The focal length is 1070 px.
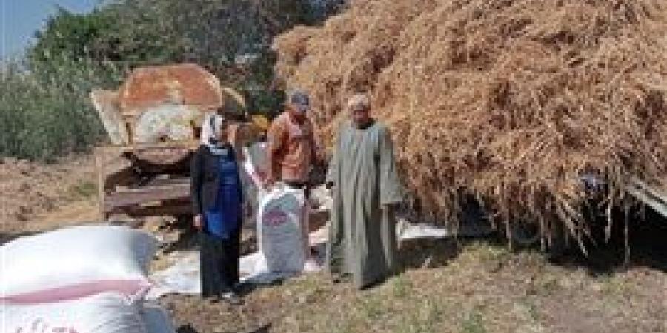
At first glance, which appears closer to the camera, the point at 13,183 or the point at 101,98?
the point at 101,98

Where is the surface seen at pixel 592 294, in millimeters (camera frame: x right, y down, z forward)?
(1766, 871, 7312)

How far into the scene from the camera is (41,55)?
2608 cm

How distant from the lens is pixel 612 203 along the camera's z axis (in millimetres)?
7105

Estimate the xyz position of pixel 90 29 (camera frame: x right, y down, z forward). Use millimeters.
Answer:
(-7220, -4055, 31812)

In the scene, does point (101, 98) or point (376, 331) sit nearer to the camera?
point (376, 331)

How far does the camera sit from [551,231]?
7.47 metres

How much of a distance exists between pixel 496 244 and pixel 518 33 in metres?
1.62

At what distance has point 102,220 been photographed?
1152cm

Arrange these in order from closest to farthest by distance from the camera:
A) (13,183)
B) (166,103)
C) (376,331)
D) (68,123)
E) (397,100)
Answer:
(376,331) < (397,100) < (166,103) < (13,183) < (68,123)

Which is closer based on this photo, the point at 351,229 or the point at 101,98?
the point at 351,229

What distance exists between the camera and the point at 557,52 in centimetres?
762

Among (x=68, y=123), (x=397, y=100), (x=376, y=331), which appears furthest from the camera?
(x=68, y=123)

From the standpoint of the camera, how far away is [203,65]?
18531 millimetres

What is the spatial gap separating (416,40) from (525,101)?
1.47 metres

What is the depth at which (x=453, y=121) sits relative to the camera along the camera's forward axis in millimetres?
7469

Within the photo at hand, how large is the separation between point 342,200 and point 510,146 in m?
1.48

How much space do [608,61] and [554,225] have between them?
3.87 feet

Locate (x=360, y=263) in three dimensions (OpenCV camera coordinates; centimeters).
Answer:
(20, 70, 782)

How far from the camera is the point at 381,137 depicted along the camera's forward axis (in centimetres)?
764

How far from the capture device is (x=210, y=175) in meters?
7.79

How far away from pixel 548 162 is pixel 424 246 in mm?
1901

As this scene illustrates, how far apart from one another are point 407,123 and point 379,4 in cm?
205
